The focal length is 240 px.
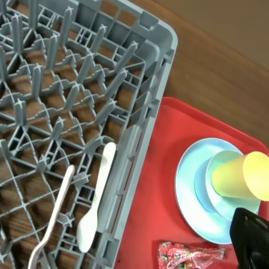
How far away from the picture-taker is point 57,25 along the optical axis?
41.4 centimetres

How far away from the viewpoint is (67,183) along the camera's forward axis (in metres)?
0.323

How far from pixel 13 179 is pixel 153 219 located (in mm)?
223

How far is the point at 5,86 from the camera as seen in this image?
34.3 cm

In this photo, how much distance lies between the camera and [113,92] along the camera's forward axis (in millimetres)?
396

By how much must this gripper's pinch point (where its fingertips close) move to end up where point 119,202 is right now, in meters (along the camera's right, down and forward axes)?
(-0.012, 0.053, 0.214)

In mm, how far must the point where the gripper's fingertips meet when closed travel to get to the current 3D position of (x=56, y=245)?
273

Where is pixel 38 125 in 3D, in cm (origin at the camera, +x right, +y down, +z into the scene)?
(-14.4, -1.3, 35.3)

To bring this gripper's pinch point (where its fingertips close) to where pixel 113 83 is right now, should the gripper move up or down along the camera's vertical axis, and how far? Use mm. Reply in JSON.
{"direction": "up", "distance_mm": 113}

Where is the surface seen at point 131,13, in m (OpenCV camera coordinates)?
(-0.006, -0.200, 0.402)

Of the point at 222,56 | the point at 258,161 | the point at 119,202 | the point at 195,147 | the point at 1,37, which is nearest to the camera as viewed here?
the point at 119,202

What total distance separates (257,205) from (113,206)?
265mm

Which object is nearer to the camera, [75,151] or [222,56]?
[75,151]

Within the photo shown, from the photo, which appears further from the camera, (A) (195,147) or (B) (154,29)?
(A) (195,147)

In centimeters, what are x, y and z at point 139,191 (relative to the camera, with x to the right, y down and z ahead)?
(0.7, 9.4, 40.0)

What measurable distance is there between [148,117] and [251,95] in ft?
1.124

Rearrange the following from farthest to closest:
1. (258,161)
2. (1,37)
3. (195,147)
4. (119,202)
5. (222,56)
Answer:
(222,56)
(195,147)
(258,161)
(1,37)
(119,202)

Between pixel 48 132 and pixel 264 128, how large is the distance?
460 millimetres

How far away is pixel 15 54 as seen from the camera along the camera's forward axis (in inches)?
14.22

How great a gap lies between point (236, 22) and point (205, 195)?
367 millimetres

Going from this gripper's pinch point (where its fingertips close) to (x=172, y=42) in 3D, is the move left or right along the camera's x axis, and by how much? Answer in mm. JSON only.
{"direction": "right", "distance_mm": 66}

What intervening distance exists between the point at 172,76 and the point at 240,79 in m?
0.179

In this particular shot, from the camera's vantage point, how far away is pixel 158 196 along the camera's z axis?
16.16 inches

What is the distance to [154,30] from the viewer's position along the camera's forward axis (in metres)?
0.394

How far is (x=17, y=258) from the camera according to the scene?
11.92 inches

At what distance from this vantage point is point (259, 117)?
1.836 feet
